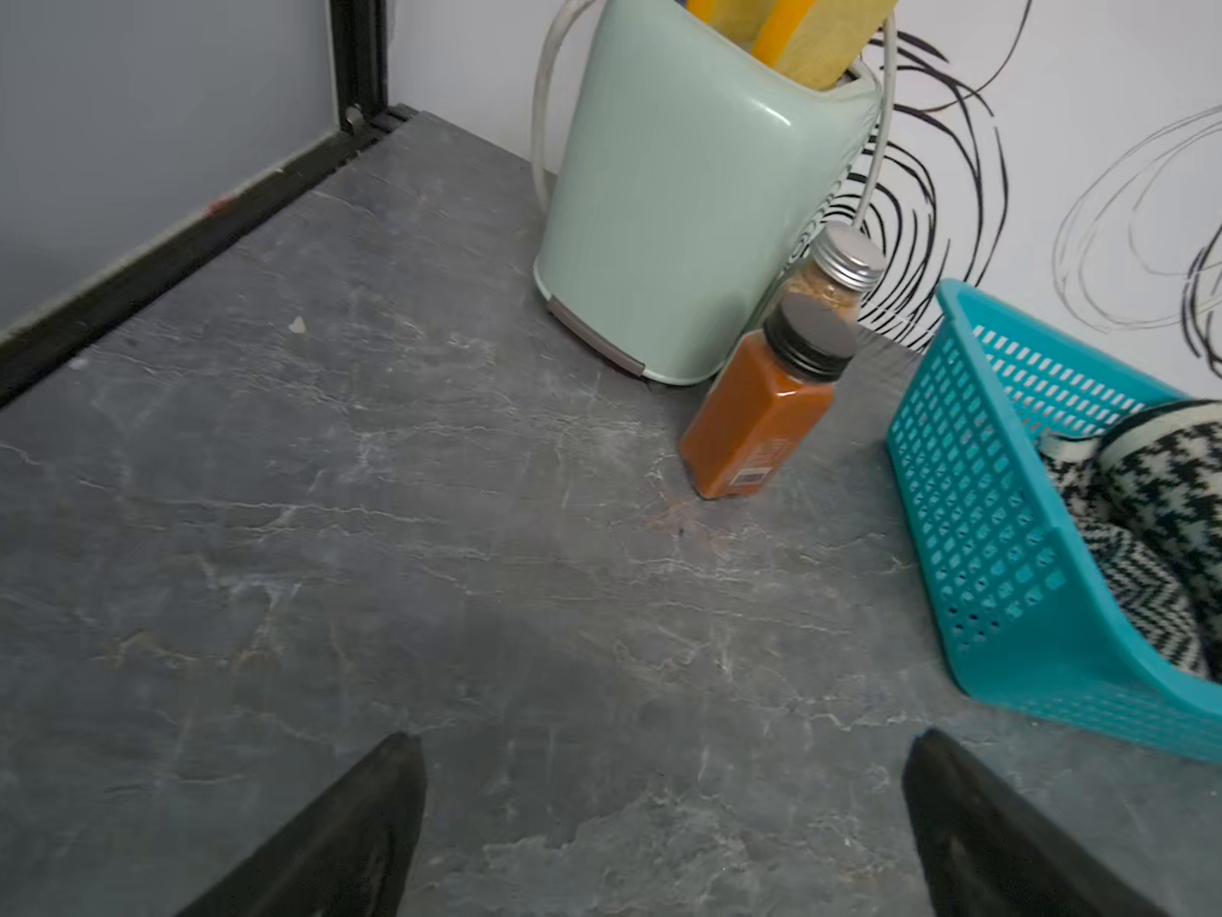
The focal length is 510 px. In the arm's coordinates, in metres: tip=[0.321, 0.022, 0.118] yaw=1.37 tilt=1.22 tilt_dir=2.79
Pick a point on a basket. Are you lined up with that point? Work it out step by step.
Basket: pixel (1045, 651)
Where the gripper would land, going straight down: (540, 838)
Offset right in the picture: about 0.199 m
Offset up in the picture: about 0.064 m
Picture right, in the arm's axes = (cos(yaw), sin(yaw)) = (cos(1.37), sin(1.37)) = (0.199, 0.980)
Picture up, in the arm's axes = (-sin(yaw), cos(yaw)) = (-0.980, 0.199)
Move = offset right * picture right + offset up * picture up = 0.199 * (0.199, 0.980) + 0.064 * (-0.980, 0.199) = (-0.023, 0.208) m
Target = tip + move = (0.321, 0.022) + (-0.023, 0.208) = (0.298, 0.230) m
Length of the move = sqrt((-0.023)^2 + 0.208^2) = 0.209 m
Lined up (within 0.02 m)? 0.209 >= 0.02, so no
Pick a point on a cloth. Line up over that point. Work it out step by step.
Cloth: pixel (1194, 482)
Where the gripper would land, going straight down: (540, 838)
Offset right in the picture: about 0.397 m
Offset up in the picture: about 0.192 m
Picture right, in the arm's axes = (cos(yaw), sin(yaw)) = (cos(1.37), sin(1.37)) = (0.199, 0.980)
Picture up, in the arm's axes = (-sin(yaw), cos(yaw)) = (-0.980, 0.199)
Move = offset right * picture right + offset up * picture up = 0.397 * (0.199, 0.980) + 0.192 * (-0.980, 0.199) = (-0.109, 0.427) m
Target = tip + move = (0.321, 0.022) + (-0.109, 0.427) = (0.212, 0.449) m
Length of the move = sqrt((-0.109)^2 + 0.427^2) = 0.441 m
Already lined up (within 0.02 m)? 0.441 >= 0.02, so no
